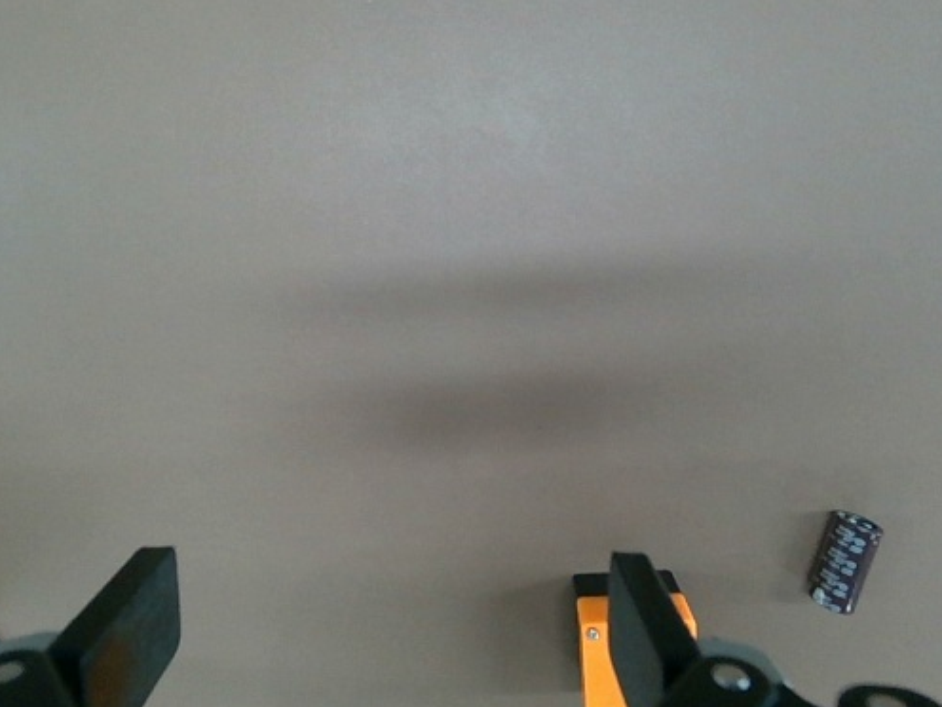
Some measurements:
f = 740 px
Query: how long is the thing, the small dark cylinder located at (x=847, y=559)
I need it in cm. Just the number.
Result: 6.7
Query: For this image, determine the depth of the small dark cylinder located at (x=847, y=559). I need it in cm. Just the number.
Result: 48.4
